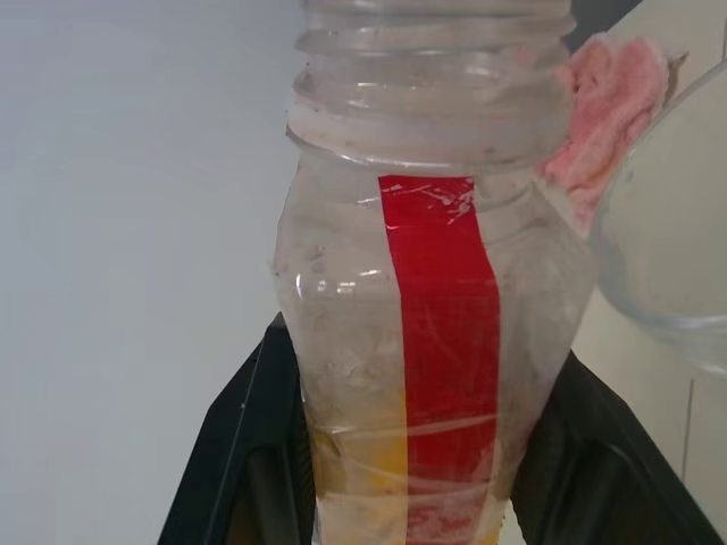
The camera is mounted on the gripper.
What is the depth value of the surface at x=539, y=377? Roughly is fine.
62 mm.
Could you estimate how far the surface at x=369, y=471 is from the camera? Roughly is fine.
67 mm.
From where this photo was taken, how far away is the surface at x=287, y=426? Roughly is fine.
60 mm.
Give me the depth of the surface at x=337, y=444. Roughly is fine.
66 mm.
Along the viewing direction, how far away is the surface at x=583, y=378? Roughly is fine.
66 mm.
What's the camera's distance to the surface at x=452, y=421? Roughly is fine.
62 mm.
